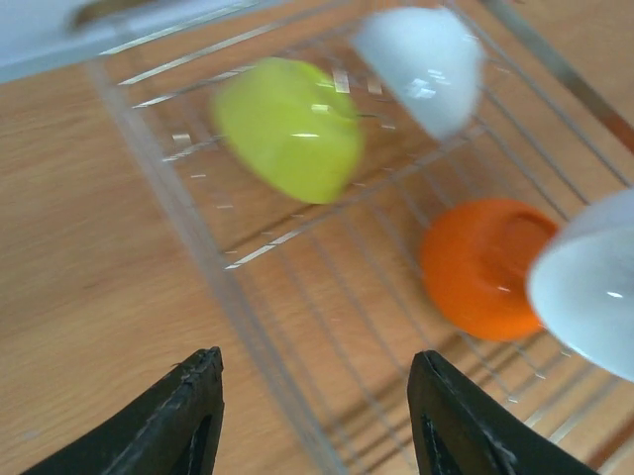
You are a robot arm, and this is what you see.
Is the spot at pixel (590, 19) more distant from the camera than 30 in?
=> No.
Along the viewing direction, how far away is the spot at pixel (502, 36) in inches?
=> 18.1 in.
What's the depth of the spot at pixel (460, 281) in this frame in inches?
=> 10.8 in.
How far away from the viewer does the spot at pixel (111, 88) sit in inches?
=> 14.5 in.
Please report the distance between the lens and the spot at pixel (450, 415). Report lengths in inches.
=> 2.8 in.
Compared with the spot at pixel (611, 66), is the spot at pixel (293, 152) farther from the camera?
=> No.
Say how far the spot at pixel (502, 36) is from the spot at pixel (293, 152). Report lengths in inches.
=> 14.7 in.
